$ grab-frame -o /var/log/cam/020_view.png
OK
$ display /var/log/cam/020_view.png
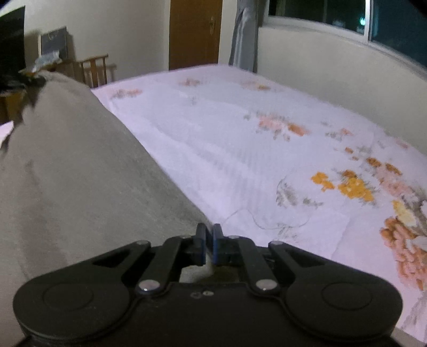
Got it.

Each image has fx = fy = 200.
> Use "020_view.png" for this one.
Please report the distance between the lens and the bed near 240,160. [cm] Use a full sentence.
The bed near 240,160 has a depth from the camera of 28 centimeters.
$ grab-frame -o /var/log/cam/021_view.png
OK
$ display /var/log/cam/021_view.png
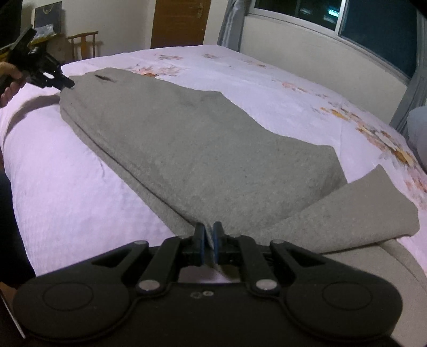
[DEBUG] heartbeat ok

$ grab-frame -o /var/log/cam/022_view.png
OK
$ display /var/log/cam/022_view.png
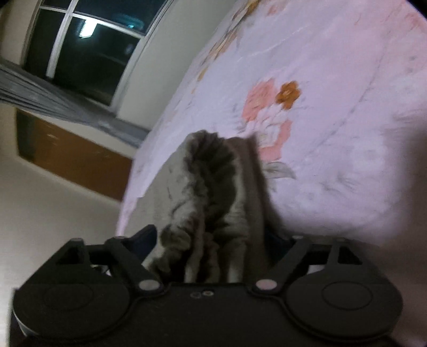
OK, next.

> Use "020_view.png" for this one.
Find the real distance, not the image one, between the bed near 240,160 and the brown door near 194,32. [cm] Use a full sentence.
As the crow flies, the bed near 240,160 to the brown door near 194,32 is 199 centimeters.
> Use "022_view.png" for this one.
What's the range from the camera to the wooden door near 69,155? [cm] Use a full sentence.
Measured from the camera, the wooden door near 69,155 is 199 centimeters away.
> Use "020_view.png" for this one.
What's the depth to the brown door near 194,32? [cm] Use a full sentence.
From where the picture was taken, the brown door near 194,32 is about 158 centimeters away.
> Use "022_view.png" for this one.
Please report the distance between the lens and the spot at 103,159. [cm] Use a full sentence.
The distance from the camera to the spot at 103,159 comes out to 209 centimeters.
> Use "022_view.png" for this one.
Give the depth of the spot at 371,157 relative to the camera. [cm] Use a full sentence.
From where the picture was taken, the spot at 371,157 is about 8 centimeters away.
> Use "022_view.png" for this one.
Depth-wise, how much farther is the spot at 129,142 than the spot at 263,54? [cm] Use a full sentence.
The depth gap between the spot at 263,54 and the farther spot at 129,142 is 156 centimeters.
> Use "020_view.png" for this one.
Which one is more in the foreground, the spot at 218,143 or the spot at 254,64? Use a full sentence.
Of the spot at 218,143 and the spot at 254,64, nearest the camera position is the spot at 218,143.
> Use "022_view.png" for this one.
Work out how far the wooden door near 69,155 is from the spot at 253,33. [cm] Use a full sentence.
The distance of the wooden door near 69,155 from the spot at 253,33 is about 249 centimeters.
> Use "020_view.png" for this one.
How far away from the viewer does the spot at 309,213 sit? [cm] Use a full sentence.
In camera coordinates, the spot at 309,213 has a depth of 21 centimeters.
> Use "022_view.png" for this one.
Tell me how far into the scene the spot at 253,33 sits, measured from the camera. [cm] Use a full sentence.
By my estimate, the spot at 253,33 is 32 centimeters from the camera.
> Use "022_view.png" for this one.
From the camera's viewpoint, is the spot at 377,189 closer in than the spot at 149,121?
yes
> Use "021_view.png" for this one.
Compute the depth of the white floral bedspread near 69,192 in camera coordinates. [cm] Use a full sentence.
From where the picture was taken, the white floral bedspread near 69,192 is about 15 centimeters away.
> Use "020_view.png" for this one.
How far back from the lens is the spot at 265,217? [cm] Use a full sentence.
The spot at 265,217 appears at a camera distance of 20 centimeters.
